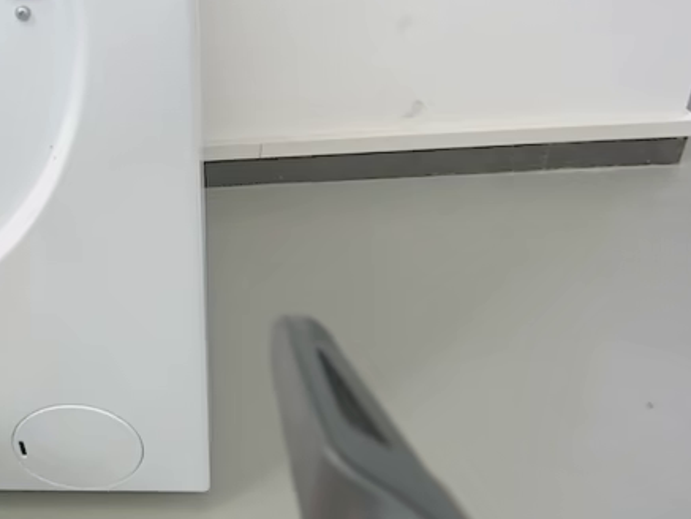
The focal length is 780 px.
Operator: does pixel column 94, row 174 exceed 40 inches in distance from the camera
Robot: nope
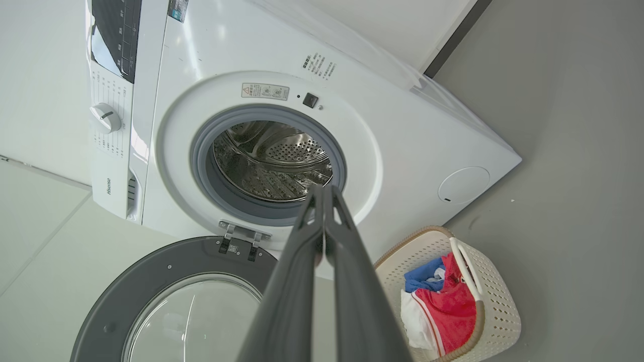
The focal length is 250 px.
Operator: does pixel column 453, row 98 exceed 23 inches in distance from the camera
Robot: yep
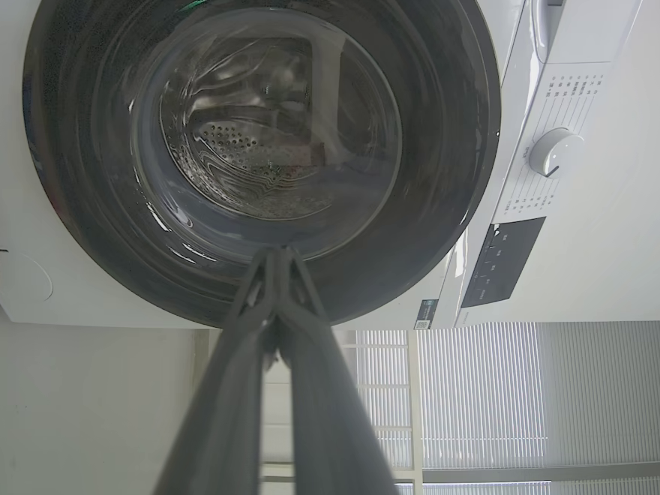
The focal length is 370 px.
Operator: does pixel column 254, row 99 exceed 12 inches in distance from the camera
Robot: yep
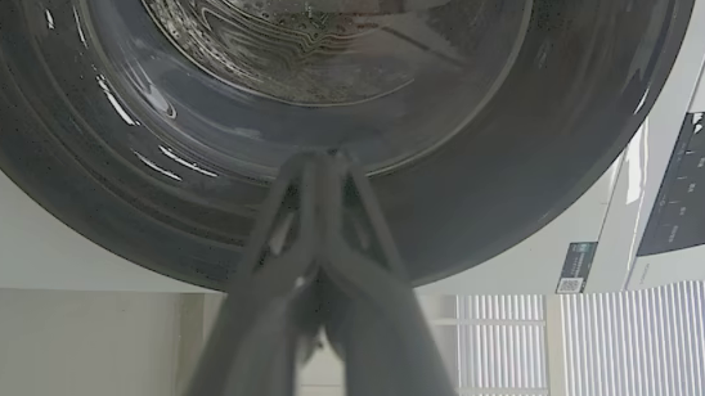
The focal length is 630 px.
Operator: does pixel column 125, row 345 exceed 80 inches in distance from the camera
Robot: nope
